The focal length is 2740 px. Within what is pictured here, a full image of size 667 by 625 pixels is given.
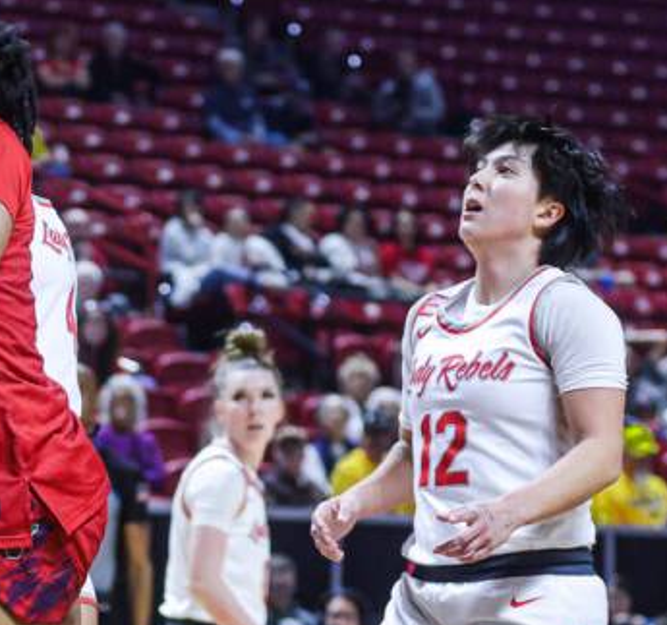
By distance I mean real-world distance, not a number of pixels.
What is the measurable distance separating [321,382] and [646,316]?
4732 mm

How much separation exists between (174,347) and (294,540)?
3505mm

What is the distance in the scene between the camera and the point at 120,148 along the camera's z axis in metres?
22.5

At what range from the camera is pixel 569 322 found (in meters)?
5.64

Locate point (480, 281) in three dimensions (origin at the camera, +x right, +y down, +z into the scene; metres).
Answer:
(0.31, -0.07, 5.88)

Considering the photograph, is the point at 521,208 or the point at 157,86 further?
the point at 157,86

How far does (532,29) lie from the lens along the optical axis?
28622 millimetres

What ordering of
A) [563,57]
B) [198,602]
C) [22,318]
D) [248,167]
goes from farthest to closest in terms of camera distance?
1. [563,57]
2. [248,167]
3. [198,602]
4. [22,318]

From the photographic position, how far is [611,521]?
16649mm

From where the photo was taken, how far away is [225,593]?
839cm

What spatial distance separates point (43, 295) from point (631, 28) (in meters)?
24.3

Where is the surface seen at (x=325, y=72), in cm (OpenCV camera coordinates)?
(-8, -227, 2607)

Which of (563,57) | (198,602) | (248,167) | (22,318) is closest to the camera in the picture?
(22,318)

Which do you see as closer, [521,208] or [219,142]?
[521,208]

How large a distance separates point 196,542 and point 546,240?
2.83 m

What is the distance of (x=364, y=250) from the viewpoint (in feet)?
68.9

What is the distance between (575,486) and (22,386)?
112 centimetres

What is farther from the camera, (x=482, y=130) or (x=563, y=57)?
(x=563, y=57)

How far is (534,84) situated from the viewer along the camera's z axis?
27637 mm

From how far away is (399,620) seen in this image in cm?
575

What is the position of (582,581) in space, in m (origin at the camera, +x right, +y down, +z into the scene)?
(0.52, 0.56, 5.71)

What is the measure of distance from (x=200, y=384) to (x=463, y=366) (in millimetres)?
11996

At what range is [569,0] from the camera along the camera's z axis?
29.5 meters
